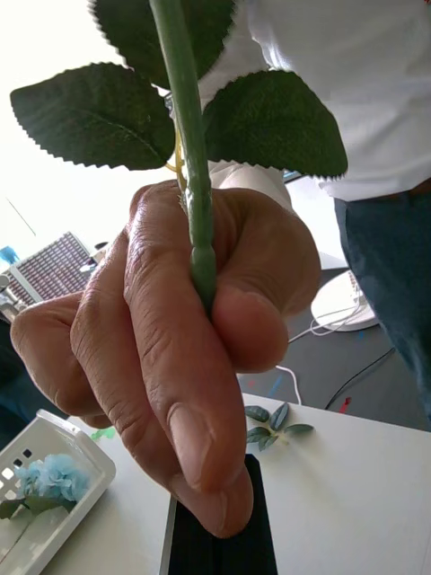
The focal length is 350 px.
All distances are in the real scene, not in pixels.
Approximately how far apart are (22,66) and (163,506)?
11.929 ft

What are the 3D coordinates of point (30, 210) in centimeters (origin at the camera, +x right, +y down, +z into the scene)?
(-225.6, -97.4, 437.1)

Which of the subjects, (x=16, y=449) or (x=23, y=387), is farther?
(x=23, y=387)

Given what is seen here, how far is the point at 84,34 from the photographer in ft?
7.77

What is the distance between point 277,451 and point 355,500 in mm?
137

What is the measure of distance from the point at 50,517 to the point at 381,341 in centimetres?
150.7

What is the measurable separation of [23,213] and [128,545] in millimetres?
4594

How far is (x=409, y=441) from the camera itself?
0.45 metres

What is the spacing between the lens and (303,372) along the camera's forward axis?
5.799 ft

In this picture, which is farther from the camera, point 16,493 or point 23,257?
point 23,257

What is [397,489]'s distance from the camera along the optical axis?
40.9 centimetres

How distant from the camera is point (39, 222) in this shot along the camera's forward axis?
440.6 centimetres

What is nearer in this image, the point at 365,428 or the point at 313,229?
the point at 365,428

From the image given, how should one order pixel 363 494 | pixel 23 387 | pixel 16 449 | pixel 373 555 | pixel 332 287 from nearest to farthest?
pixel 373 555 < pixel 363 494 < pixel 16 449 < pixel 23 387 < pixel 332 287

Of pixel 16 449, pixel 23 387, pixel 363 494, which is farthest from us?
pixel 23 387

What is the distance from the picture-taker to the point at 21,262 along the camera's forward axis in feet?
13.51

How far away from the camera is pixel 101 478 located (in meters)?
0.64

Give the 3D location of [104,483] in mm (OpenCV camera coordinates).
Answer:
(-192, 352, 632)

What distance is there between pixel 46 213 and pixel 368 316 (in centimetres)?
406.3

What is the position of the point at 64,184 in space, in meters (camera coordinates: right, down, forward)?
(-1.594, -1.131, 3.811)

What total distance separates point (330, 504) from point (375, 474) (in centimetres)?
6.7

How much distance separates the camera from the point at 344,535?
396 millimetres

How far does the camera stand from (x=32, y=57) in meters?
2.84
